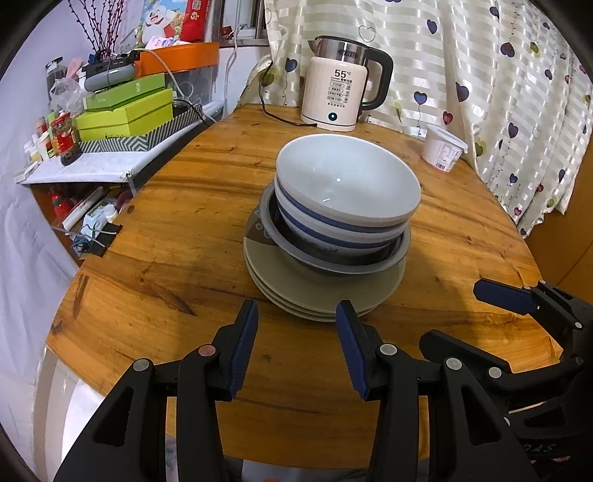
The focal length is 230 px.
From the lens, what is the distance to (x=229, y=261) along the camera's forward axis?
0.21 m

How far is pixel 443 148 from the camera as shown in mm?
402

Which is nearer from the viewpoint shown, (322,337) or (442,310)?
(322,337)

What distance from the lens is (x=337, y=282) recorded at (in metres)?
0.17

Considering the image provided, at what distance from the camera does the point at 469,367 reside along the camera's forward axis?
0.07m

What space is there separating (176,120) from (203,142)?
0.12 meters

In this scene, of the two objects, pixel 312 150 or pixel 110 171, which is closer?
pixel 312 150

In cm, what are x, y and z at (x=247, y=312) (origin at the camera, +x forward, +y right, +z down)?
(10.9, -2.3, 3.2)

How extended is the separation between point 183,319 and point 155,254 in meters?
0.08

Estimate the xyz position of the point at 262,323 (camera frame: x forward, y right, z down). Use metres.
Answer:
(0.177, -0.026, 0.061)

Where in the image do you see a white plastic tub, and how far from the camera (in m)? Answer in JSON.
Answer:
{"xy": [443, 148], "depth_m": 0.403}

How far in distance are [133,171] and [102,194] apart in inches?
18.41

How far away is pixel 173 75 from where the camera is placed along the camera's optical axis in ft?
1.29

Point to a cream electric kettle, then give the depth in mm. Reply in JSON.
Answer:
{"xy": [343, 85], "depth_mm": 402}

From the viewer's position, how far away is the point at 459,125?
0.53m

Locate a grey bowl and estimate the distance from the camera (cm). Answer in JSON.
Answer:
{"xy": [345, 261], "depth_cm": 15.2}

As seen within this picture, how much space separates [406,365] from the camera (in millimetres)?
66

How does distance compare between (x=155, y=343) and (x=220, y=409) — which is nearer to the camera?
(x=220, y=409)

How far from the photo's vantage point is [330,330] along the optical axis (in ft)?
0.59

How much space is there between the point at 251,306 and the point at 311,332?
0.271ft
